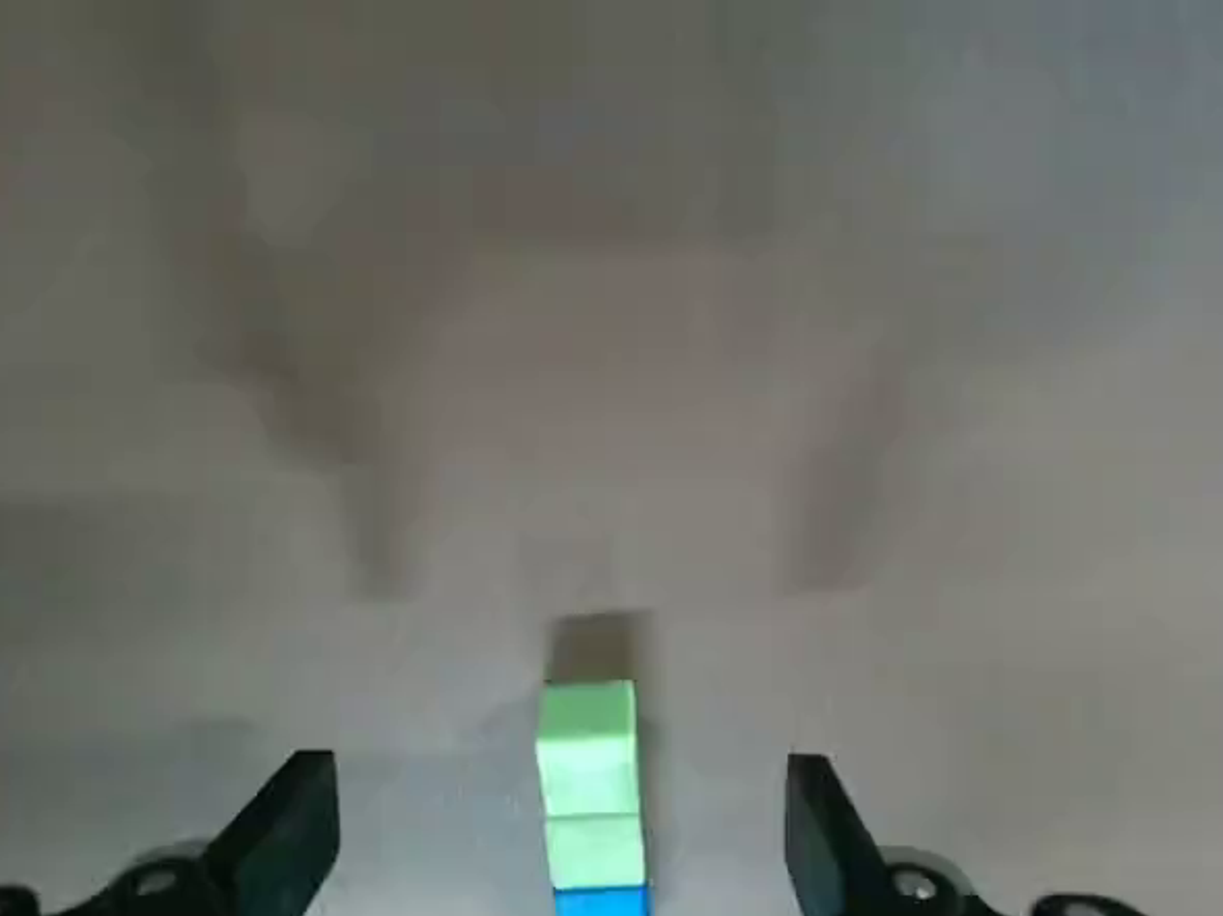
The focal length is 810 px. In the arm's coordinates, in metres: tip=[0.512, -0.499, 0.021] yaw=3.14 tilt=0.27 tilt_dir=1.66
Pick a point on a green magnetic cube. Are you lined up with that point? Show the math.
Green magnetic cube: pixel (587, 742)
Where the gripper would land: (567, 754)
Offset right in the image ≈ 0.004 m
Offset up in the image ≈ 0.003 m
Image right, in the arm's axes = (cos(yaw), sin(yaw)) = (cos(3.14), sin(3.14)) = (-1.000, 0.002)
Image up, in the arm's axes = (-sin(yaw), cos(yaw)) = (-0.002, -1.000)
Move = offset right × image right + offset up × image up = 0.004 × (-1.000, 0.002) + 0.003 × (-0.002, -1.000) = (-0.004, -0.003) m
Target = tip + move = (0.512, -0.499) + (-0.004, -0.003) = (0.508, -0.502) m
Length of the move = √((-0.004)² + (-0.003)²) = 0.005 m
Lined up (within 0.02 m)? 0.005 < 0.02, so yes
